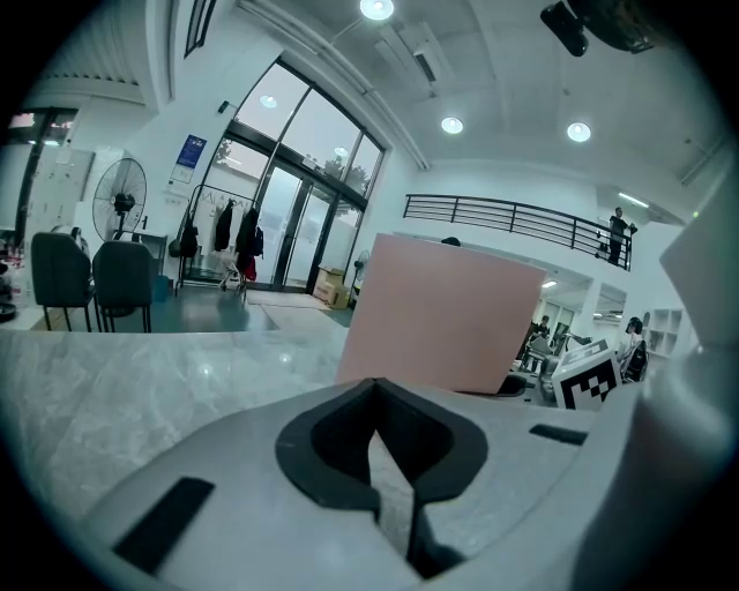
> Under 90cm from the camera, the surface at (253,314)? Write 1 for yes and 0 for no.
0
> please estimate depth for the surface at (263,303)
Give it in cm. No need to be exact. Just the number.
260
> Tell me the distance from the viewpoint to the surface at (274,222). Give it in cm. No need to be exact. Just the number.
289
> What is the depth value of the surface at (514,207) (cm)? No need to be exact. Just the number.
337
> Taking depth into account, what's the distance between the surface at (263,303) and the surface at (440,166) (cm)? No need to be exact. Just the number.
603
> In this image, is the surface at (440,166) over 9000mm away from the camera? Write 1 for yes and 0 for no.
0
